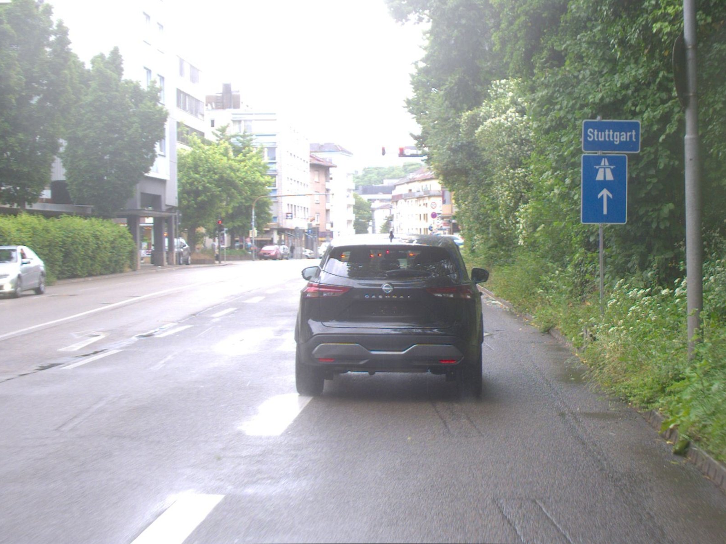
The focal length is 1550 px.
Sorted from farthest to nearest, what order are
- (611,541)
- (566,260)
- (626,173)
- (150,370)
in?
(566,260) > (626,173) > (150,370) > (611,541)

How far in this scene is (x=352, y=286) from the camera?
46.6 feet

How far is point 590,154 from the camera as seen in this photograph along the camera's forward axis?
72.2 feet

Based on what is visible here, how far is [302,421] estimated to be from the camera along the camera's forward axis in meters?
13.0

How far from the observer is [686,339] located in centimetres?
1449

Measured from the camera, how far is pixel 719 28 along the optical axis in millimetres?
13337

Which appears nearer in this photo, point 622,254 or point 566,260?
point 622,254

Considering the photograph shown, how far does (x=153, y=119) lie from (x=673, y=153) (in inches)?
2112

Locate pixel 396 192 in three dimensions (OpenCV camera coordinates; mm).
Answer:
(302, -709, 14049)

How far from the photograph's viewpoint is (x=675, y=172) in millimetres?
24885

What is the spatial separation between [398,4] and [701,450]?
30032 mm

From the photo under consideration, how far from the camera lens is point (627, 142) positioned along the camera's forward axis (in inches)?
786

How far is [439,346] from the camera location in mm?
14010

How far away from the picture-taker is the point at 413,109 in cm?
7139

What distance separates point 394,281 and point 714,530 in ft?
19.5

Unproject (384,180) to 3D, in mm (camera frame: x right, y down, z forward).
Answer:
(196, -823, 14118)

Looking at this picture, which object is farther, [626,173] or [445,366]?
[626,173]

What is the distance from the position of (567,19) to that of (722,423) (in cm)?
1624

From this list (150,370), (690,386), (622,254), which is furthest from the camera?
(622,254)

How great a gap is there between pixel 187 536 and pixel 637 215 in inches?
511

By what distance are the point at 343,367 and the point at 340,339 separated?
0.90ft

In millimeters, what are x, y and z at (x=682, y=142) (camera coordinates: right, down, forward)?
(4125, -1668, 20047)
